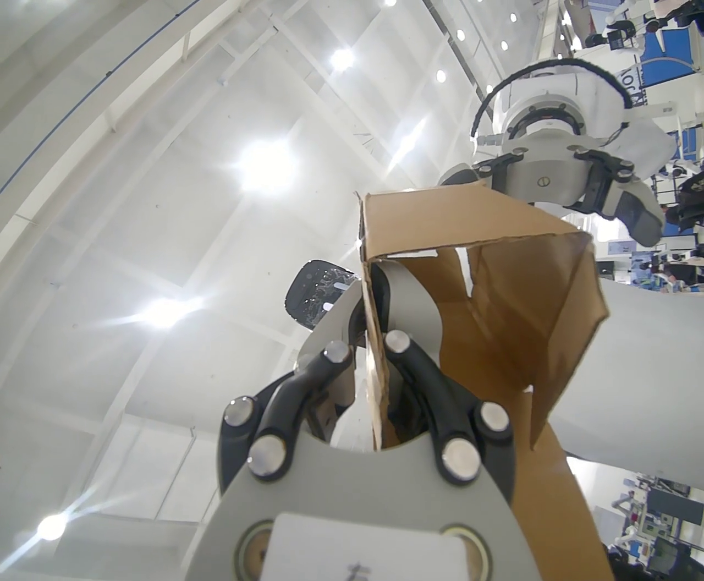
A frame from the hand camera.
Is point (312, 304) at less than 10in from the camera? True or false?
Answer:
False.
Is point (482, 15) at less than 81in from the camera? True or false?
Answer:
False.
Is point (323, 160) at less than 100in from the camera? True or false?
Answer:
False.
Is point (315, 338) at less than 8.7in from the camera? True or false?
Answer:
True.
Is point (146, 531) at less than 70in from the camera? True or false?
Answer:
False.
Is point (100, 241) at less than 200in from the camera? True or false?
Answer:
True.
